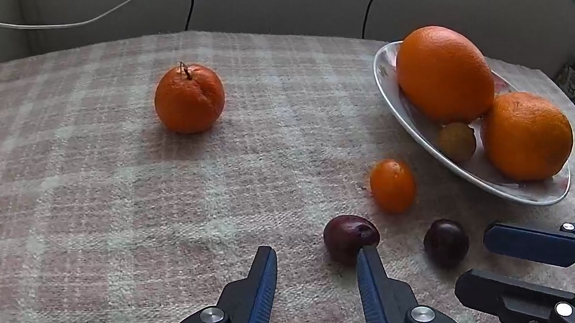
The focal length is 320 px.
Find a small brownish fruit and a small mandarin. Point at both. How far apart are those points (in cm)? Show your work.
Small brownish fruit: at (456, 141), depth ≈ 18.5 cm
Small mandarin: at (391, 185), depth ≈ 15.8 cm
Gap in the image plane ≈ 5.6 cm
Depth gap = 18.5 - 15.8 = 2.7 cm
Straight-line distance = √(gap in the image plane² + depth gap²) = √(5.6² + 2.7²) = 6.2 cm
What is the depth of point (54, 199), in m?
0.123
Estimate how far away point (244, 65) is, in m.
0.229
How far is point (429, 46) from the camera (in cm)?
18.3
